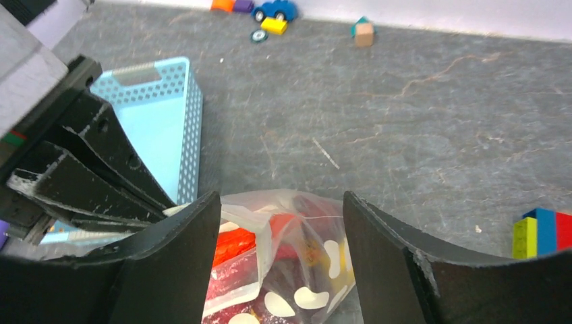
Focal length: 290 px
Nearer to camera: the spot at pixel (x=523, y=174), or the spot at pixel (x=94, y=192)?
The spot at pixel (x=94, y=192)
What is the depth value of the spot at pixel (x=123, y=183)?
16.1 cm
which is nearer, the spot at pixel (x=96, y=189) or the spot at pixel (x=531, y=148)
The spot at pixel (x=96, y=189)
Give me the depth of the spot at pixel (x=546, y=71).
47.4 cm
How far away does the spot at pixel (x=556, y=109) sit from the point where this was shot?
44.0 cm
